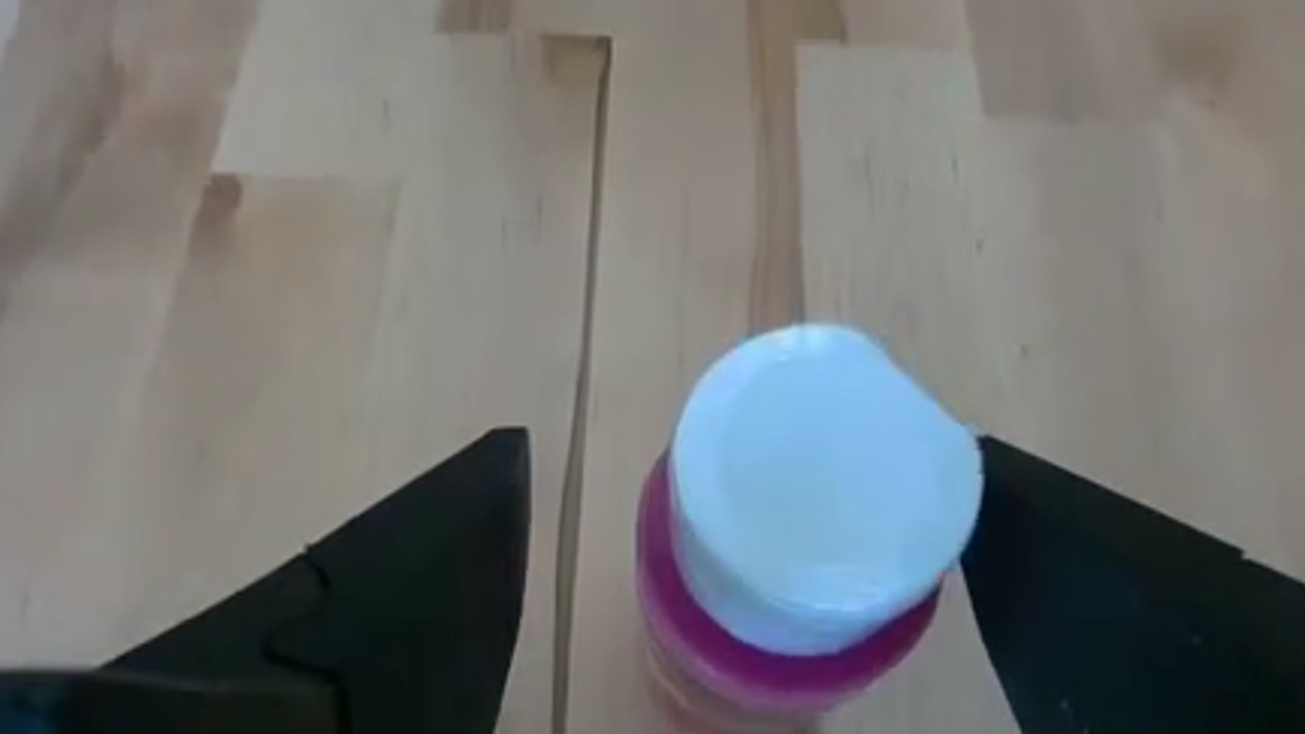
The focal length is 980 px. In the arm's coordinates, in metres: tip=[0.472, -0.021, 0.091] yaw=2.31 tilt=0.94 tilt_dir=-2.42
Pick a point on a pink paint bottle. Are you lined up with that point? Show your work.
Pink paint bottle: at (789, 542)
Where the gripper would land if lowered vertically: (745, 472)
Error right in the picture ~ 0.001 m
Error up in the picture ~ -0.016 m
Picture right, in the arm's axes = (cos(yaw), sin(yaw)) = (cos(2.31), sin(2.31)) = (-0.674, 0.739)
Picture up, in the arm's axes = (-sin(yaw), cos(yaw)) = (-0.739, -0.674)
Move = error right * picture right + error up * picture up = 0.001 * (-0.674, 0.739) + (-0.016) * (-0.739, -0.674) = (0.011, 0.012) m
Target = tip + move = (0.472, -0.021) + (0.011, 0.012) = (0.483, -0.009) m
Distance to move = sqrt(0.011**2 + 0.012**2) = 0.016 m
Lined up (within 0.02 m)? 0.016 < 0.02, so yes
